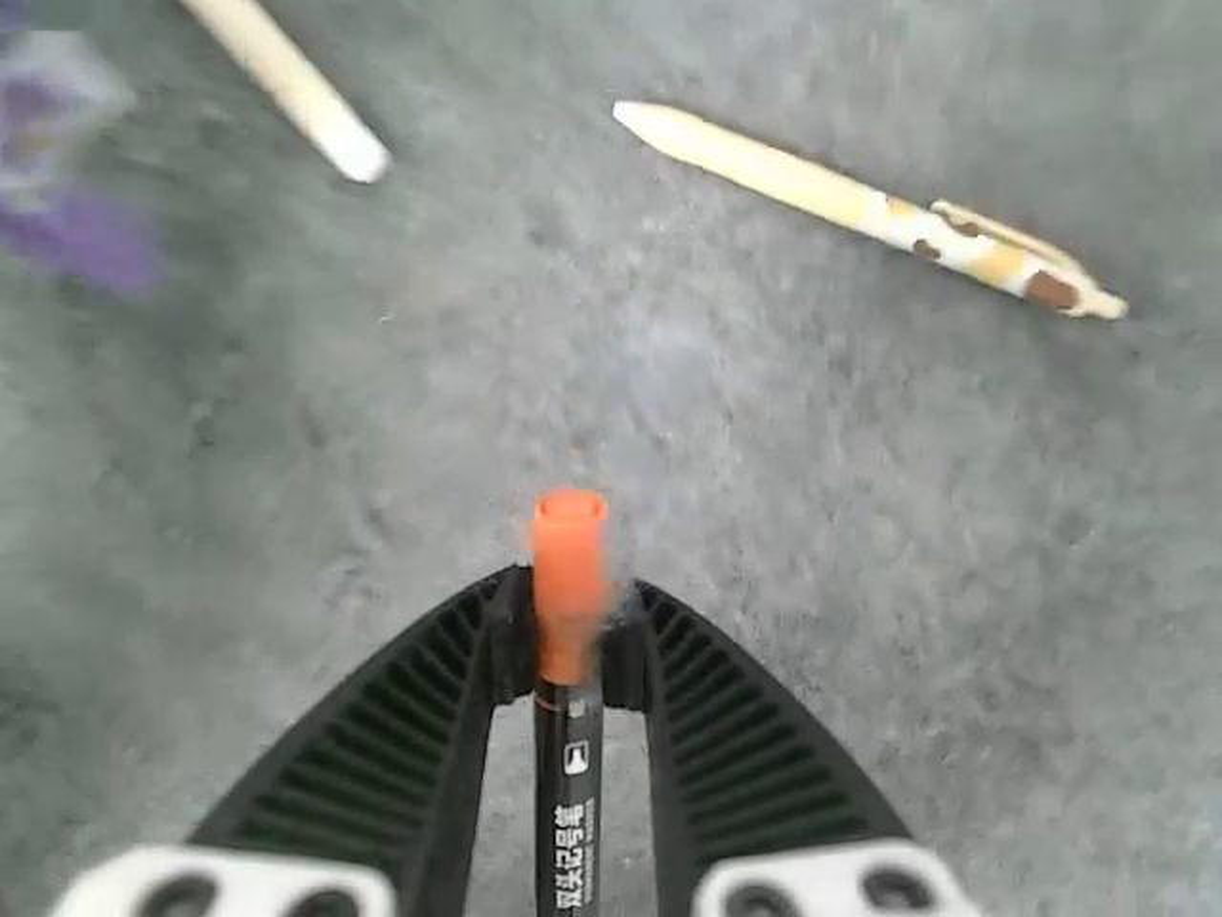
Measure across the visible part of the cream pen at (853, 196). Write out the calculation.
True size ≈ 14.8 cm
Edges: (617, 101), (1126, 307)
Size in the image = √((1126 − 617)² + (307 − 101)²) = 549 px
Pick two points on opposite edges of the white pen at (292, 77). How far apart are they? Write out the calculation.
True size ≈ 1.3 cm
Edges: (271, 97), (309, 62)
Size in the image = √((309 − 271)² + (97 − 62)²) = 52 px
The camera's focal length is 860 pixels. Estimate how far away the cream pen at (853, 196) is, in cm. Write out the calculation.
Depth = focal length × true size ÷ size in the image = 860 × 14.8 ÷ 549 = 23.2 cm
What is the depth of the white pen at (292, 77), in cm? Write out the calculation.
Depth = focal length × true size ÷ size in the image = 860 × 1.3 ÷ 52 = 21.5 cm
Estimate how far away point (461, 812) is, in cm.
9.5
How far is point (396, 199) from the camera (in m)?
0.226
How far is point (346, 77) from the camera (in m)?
0.219
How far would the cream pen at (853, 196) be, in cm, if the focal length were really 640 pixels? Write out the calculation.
Depth = focal length × true size ÷ size in the image = 640 × 14.8 ÷ 549 = 17.3 cm
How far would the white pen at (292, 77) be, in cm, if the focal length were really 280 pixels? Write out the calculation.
Depth = focal length × true size ÷ size in the image = 280 × 1.3 ÷ 52 = 7.0 cm
